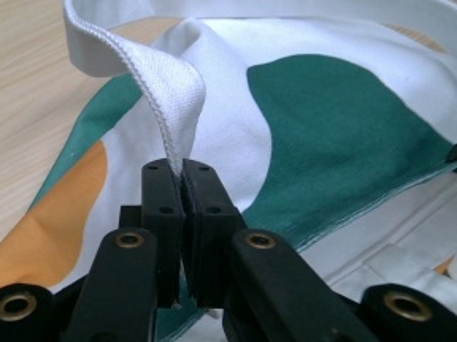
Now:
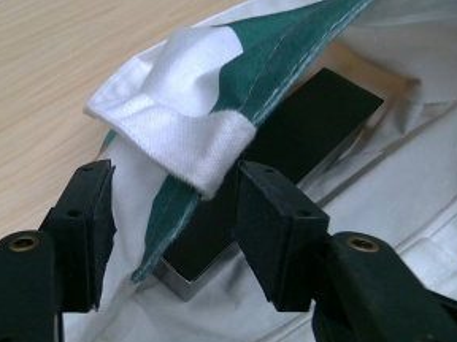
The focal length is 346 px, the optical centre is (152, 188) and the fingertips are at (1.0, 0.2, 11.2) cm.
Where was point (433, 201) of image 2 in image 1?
[398, 213]
